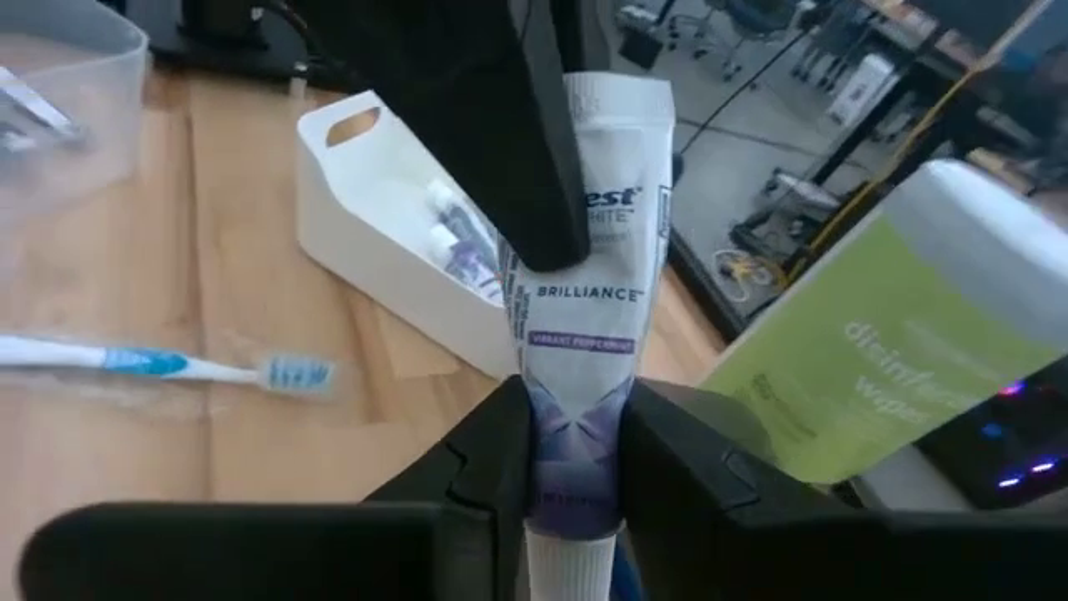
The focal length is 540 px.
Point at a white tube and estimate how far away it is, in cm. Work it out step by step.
Position in the image: (579, 308)
Edges: (530, 568), (613, 74)
Apparent span = sqrt((613 - 530)^2 + (568 - 74)^2) = 501 px
Actual span: about 8.9 cm
Distance = focal length * actual span / apparent span = 540 * 8.9 / 501 = 9.6 cm
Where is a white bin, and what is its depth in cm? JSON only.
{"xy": [372, 157], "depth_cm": 38.8}
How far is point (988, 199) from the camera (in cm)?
25.3
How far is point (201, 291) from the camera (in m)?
0.29
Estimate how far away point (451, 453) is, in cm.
7.2
